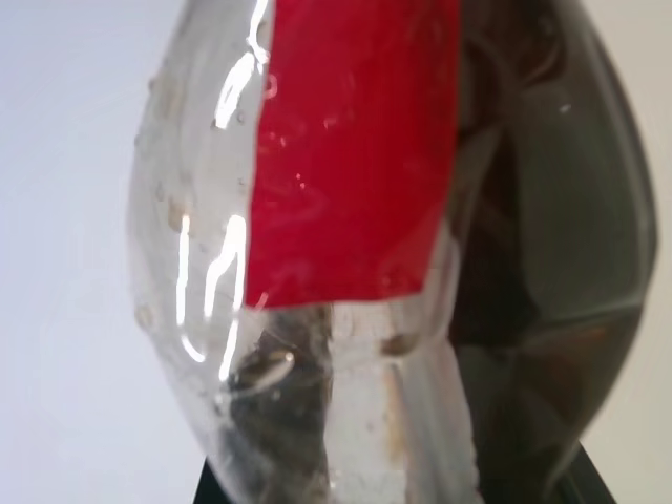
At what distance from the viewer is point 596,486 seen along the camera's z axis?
0.216 ft
